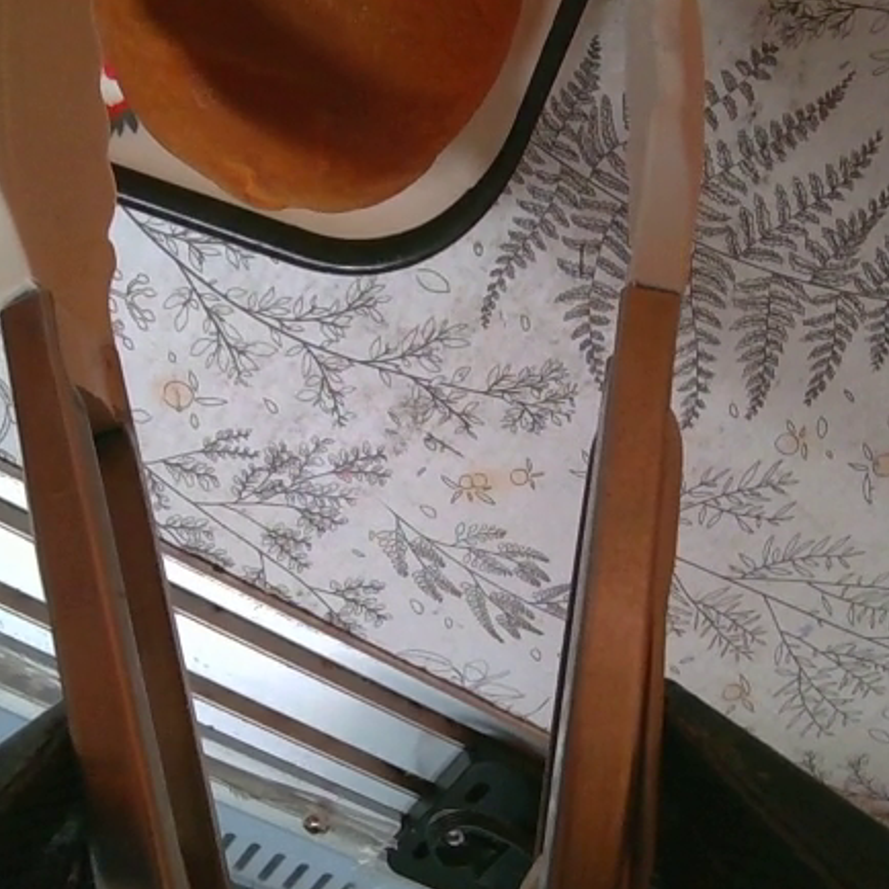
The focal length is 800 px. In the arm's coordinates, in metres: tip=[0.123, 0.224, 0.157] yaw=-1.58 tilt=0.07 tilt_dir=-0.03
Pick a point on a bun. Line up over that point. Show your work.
Bun: pixel (308, 80)
Where the gripper would land: (364, 367)
Offset right in the image ≈ -0.010 m
Offset up in the image ≈ 0.075 m
Image right, in the arm's axes = (cos(yaw), sin(yaw)) = (cos(-1.58), sin(-1.58)) = (-0.009, -1.000)
Image up, in the arm's axes = (-sin(yaw), cos(yaw)) = (1.000, -0.009)
Move = offset right × image right + offset up × image up = -0.010 × (-0.009, -1.000) + 0.075 × (1.000, -0.009) = (0.075, 0.009) m
New position = tip + move = (0.123, 0.224) + (0.075, 0.009) = (0.198, 0.233) m
Distance to move = √(0.075² + 0.009²) = 0.076 m
Already lined up (within 0.02 m)? 0.076 ≥ 0.02, so no
